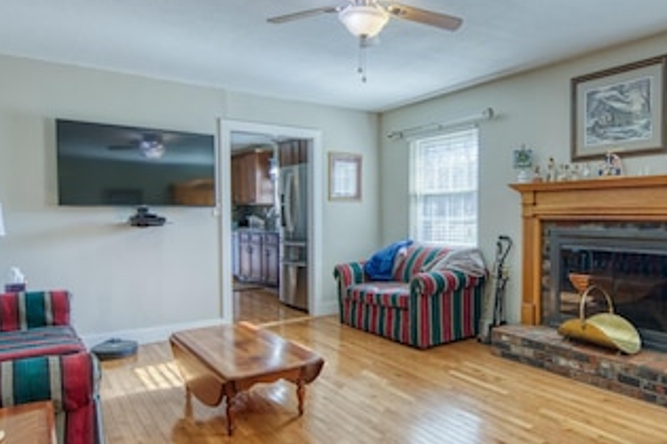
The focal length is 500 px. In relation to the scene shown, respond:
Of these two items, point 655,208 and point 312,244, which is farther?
point 312,244

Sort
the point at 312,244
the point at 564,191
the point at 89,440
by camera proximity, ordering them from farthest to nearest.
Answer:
the point at 312,244, the point at 564,191, the point at 89,440

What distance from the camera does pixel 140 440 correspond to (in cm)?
275

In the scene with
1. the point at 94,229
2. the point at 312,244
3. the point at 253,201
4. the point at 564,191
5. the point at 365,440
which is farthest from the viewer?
the point at 253,201

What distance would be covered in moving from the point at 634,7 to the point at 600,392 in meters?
2.38

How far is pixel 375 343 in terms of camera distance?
14.4ft

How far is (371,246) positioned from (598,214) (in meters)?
3.01

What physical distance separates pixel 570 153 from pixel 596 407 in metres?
1.96

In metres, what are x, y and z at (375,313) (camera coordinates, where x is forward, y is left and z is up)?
(4.61, -0.44, -0.84)

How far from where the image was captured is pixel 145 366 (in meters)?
4.07

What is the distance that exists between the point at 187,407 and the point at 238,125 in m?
2.92

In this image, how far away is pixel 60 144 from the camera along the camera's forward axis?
446 cm

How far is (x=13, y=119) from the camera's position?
4391mm

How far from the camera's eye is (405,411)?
9.38 ft

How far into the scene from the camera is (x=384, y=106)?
225 inches

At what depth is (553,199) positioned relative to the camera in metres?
3.77

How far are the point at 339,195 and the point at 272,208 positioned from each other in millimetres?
2109

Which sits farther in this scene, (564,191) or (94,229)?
(94,229)

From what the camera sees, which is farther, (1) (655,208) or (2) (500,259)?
(2) (500,259)

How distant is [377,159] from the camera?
601cm

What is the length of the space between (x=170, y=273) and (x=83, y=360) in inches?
122

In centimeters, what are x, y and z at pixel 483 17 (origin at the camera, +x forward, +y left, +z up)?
(304, -97, 128)

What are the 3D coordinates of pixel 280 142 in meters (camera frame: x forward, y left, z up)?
(6.27, 0.55, 0.96)
